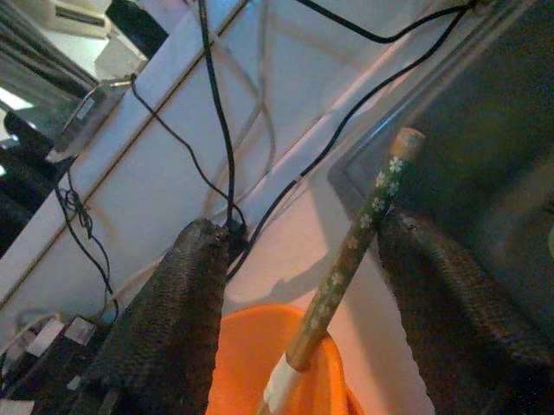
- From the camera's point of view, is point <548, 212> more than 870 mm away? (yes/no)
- No
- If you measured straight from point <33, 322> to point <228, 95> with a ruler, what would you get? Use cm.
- 47.5 cm
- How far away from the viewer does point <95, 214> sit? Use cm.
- 47.8 cm
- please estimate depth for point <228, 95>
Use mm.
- 423 mm
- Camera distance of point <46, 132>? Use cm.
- 48.9 cm
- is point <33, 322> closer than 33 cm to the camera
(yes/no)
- No
